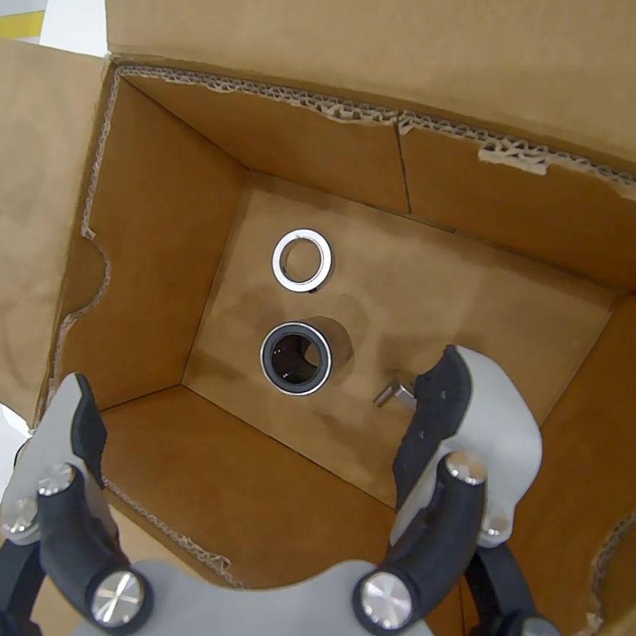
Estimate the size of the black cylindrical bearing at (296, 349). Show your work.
Real size ≈ 5.0 cm
Edges: (296, 322), (296, 396)
Size in pixels = 396 - 322 = 74 px
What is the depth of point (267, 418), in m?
0.33
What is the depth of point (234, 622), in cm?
5.4
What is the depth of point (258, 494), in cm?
25.7
